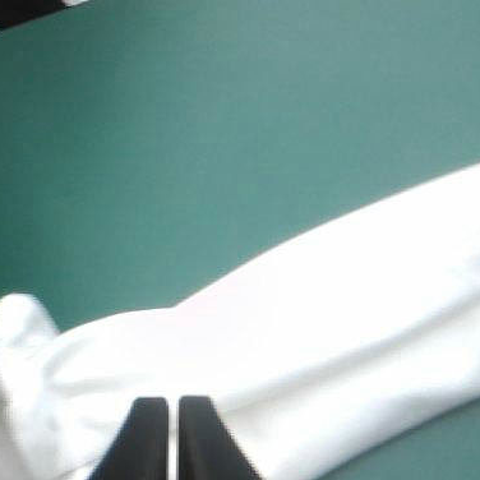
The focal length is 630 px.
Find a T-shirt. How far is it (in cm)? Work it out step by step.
Pixel: (342, 332)
Endpoints: (264, 255), (328, 470)
Apparent size = sqrt((328 - 264)^2 + (470 - 255)^2) = 224 px
Actual size ≈ 13.0 cm
Distance = focal length * actual size / apparent size = 630 * 13.0 / 224 = 36.6 cm
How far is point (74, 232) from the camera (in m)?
0.417
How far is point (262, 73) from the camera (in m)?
0.467
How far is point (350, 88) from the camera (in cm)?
45.2
